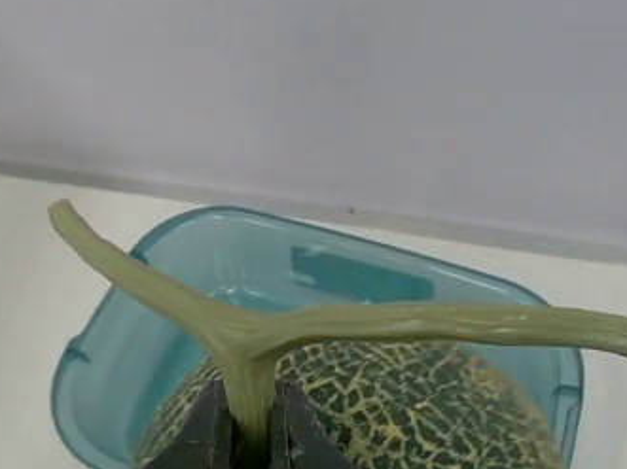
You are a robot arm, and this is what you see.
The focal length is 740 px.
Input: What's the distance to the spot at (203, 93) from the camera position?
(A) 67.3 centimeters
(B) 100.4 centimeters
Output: (A) 67.3 centimeters
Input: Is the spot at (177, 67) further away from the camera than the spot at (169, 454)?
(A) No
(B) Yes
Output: (B) Yes
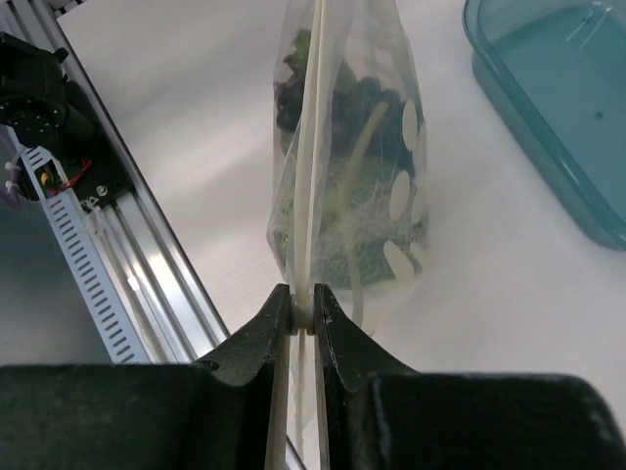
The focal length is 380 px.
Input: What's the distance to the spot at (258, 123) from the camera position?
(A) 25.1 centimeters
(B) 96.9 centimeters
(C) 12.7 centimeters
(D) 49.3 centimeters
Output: (D) 49.3 centimeters
